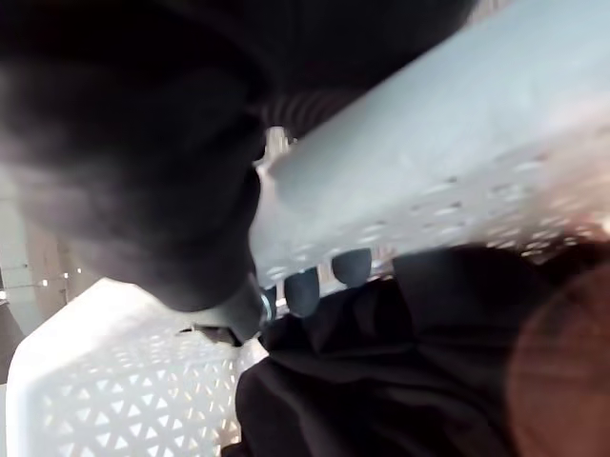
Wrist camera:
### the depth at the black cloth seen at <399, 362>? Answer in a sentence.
The black cloth seen at <399, 362> appears at a camera distance of 14.8 cm.

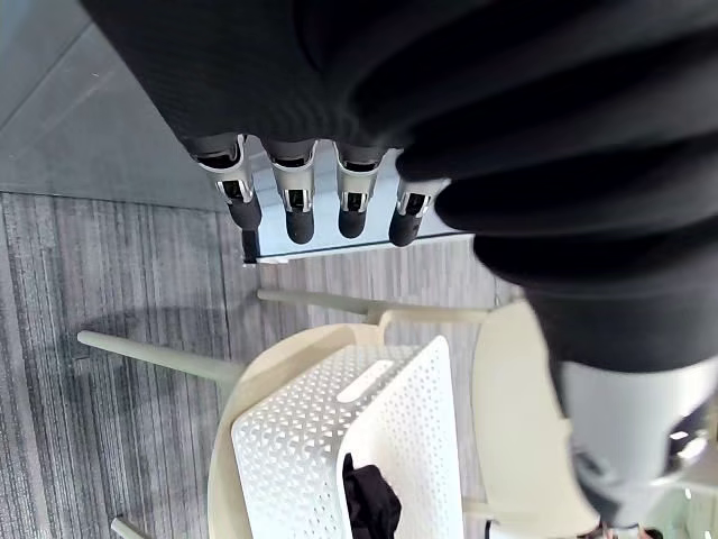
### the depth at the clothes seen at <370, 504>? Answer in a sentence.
The clothes seen at <370, 504> appears at a camera distance of 42.1 cm.

